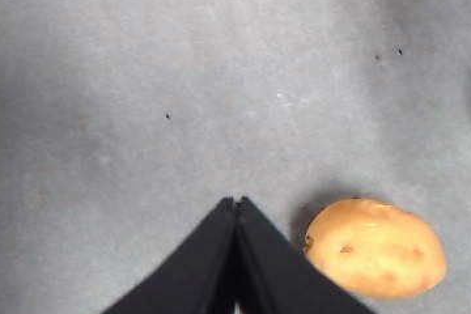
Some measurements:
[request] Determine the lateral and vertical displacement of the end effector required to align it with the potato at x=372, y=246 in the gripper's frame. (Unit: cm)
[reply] 8.7 to the right, 15.3 down
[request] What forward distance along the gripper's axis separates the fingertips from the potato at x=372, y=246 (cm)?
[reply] 22.0
